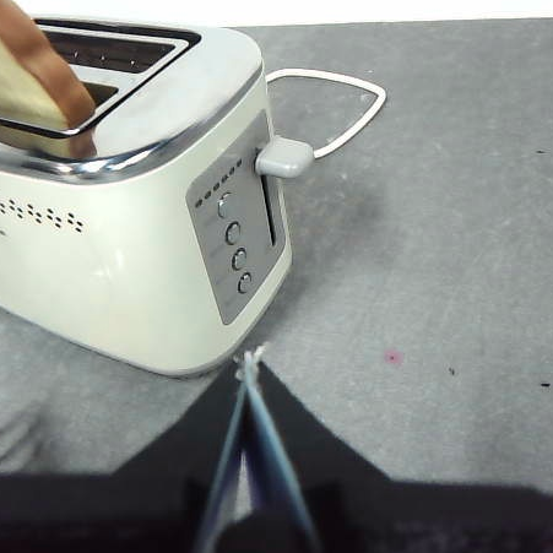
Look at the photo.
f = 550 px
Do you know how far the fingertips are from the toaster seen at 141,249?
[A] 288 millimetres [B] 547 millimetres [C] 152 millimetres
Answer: C
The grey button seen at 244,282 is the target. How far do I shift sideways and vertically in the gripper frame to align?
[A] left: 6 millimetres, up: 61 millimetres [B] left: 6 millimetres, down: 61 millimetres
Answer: B
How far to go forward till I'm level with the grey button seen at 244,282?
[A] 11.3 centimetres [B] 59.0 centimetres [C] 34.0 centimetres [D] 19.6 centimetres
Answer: D
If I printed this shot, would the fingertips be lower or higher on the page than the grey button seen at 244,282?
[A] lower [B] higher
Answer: A
